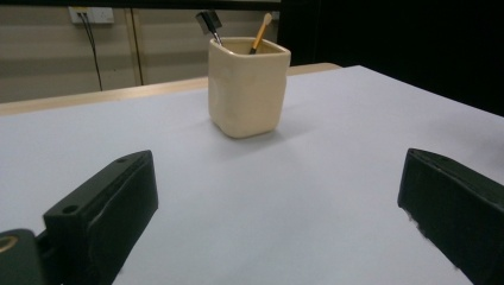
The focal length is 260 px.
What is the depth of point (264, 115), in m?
0.325
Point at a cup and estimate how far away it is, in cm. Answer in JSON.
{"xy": [247, 86], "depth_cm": 28.7}
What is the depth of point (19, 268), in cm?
4.5
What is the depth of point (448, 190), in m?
0.072
